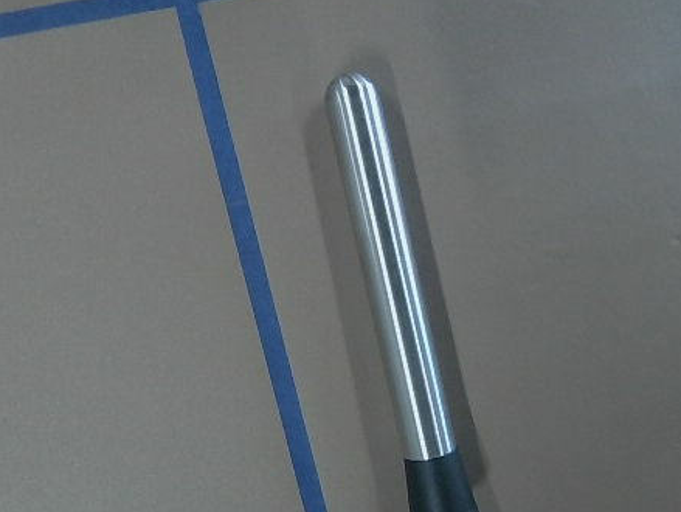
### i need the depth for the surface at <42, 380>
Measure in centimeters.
Maybe 32 centimeters.

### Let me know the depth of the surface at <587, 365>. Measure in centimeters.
The depth is 35 centimeters.

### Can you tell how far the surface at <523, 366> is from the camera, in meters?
0.34 meters, roughly.

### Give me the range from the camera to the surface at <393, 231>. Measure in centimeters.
Depth: 32 centimeters.

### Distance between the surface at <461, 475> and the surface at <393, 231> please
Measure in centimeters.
Roughly 11 centimeters in a straight line.

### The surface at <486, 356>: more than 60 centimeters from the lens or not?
No.

